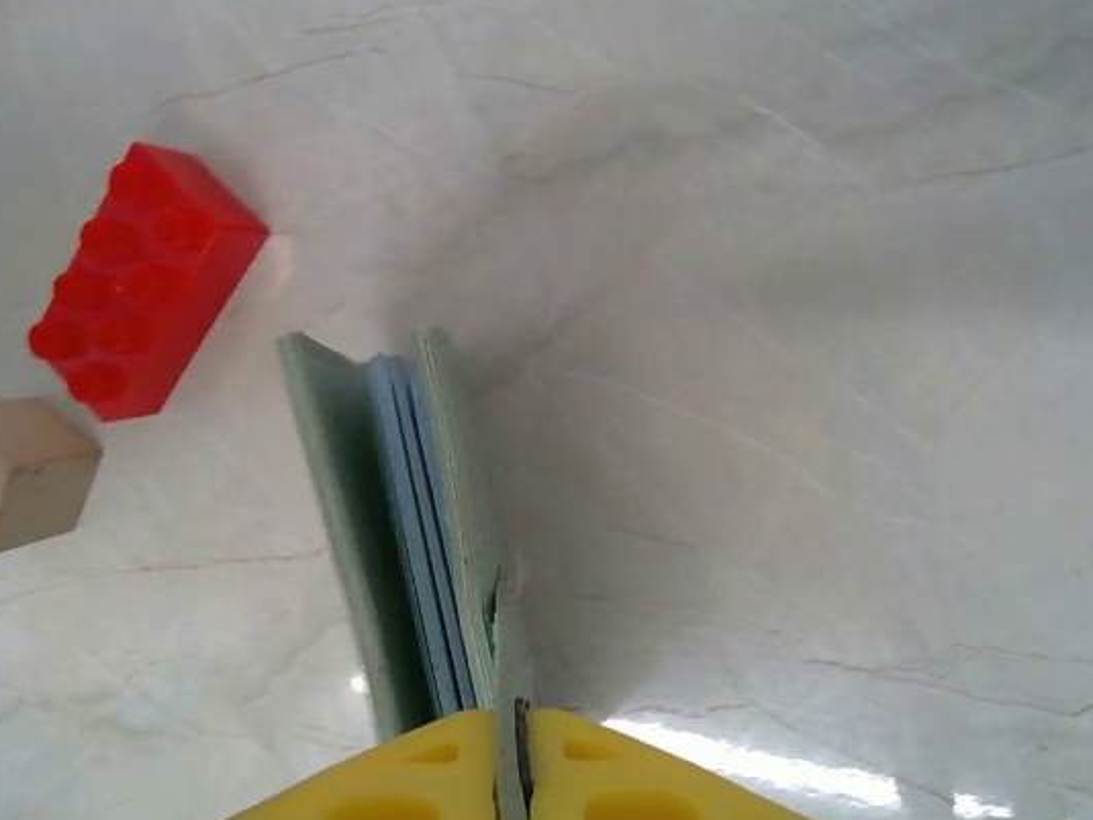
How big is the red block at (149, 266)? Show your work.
Physical size ≈ 6.6 cm
Opposite edges: (72, 393), (208, 172)
Size in the image = √((208 - 72)² + (393 - 172)²) = 259 px
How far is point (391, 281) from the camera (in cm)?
18.9
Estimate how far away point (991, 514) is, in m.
0.152
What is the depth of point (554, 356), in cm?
17.8
